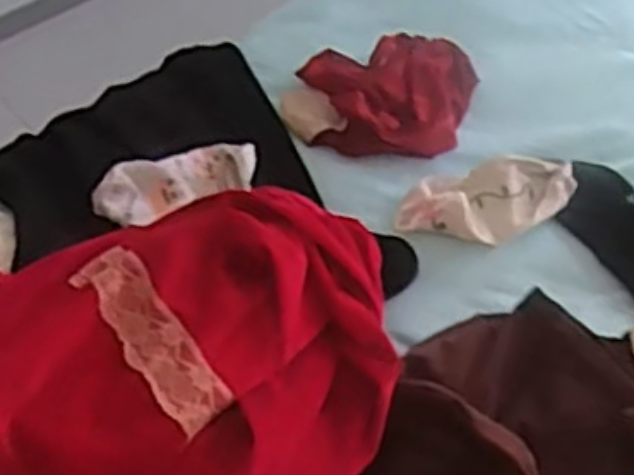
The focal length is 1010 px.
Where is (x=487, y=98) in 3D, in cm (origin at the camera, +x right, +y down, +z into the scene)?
(16.3, -13.3, 95.9)

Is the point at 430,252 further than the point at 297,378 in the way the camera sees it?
Yes

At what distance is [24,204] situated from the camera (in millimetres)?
842

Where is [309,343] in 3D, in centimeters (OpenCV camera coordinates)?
(-0.5, 7.6, 73.6)

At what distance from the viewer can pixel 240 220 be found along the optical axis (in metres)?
0.731

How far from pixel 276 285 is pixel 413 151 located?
24.9 cm

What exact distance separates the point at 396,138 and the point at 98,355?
34.8 cm

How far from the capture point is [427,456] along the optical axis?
2.320 ft

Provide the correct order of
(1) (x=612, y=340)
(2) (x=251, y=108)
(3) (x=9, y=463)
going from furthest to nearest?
(2) (x=251, y=108)
(1) (x=612, y=340)
(3) (x=9, y=463)

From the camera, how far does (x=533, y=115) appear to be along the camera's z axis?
946 mm

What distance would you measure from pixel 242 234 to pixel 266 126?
230 mm

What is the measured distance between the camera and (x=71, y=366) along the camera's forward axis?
2.253ft

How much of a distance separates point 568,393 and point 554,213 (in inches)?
6.87

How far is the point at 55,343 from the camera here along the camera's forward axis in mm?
687

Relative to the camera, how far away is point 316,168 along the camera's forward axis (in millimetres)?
911

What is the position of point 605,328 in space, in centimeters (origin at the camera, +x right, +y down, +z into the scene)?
(23.4, 7.4, 81.1)

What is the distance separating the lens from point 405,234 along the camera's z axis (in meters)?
0.861

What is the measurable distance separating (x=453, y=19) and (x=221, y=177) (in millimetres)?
308

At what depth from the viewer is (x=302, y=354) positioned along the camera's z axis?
28.72 inches

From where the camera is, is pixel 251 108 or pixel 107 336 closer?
pixel 107 336

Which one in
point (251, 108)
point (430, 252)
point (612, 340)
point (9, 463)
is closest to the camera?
point (9, 463)

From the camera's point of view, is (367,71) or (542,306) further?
(367,71)

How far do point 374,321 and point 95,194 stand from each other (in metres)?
0.259
